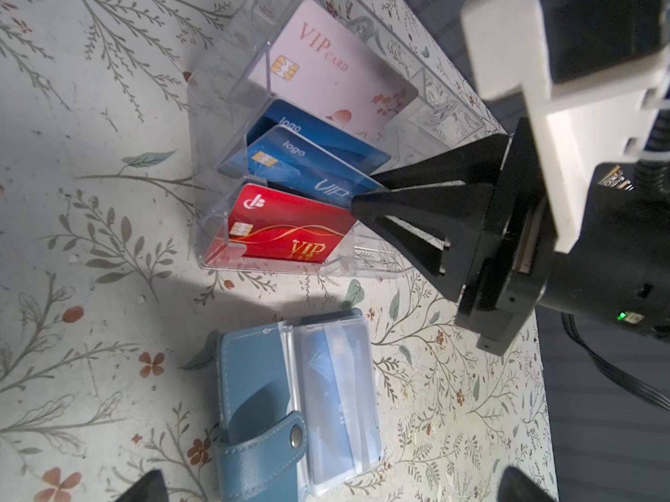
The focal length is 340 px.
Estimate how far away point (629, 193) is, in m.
0.14
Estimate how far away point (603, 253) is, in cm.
13.8
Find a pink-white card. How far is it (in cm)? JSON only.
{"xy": [328, 73], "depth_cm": 16.1}
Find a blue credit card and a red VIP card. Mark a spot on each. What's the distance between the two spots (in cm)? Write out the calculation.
Blue credit card: at (285, 160), depth ≈ 16.6 cm
Red VIP card: at (285, 226), depth ≈ 19.0 cm
Difference across the image ≈ 2.6 cm
Depth difference = 19.0 - 16.6 = 2.4 cm
Straight-line distance = sqrt(difference across the image^2 + depth difference^2) = sqrt(2.6^2 + 2.4^2) = 3.5 cm
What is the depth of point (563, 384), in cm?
67.8
